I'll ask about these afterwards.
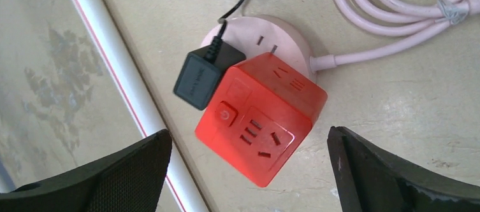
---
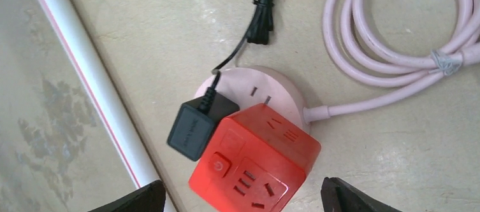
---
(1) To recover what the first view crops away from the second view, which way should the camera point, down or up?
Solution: Up.
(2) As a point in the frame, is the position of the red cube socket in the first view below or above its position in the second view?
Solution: Above.
